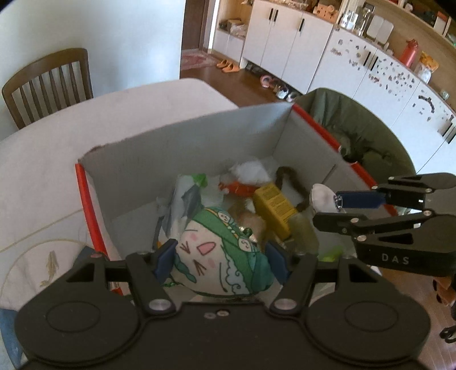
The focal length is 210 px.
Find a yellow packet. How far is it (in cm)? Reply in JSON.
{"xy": [275, 205], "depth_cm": 25.5}
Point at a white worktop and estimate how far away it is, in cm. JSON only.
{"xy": [43, 159], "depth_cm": 26.7}
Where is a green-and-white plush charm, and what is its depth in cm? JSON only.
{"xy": [219, 256], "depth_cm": 13.1}
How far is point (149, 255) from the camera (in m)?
0.107
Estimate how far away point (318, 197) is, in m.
0.199
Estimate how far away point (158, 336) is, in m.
0.046
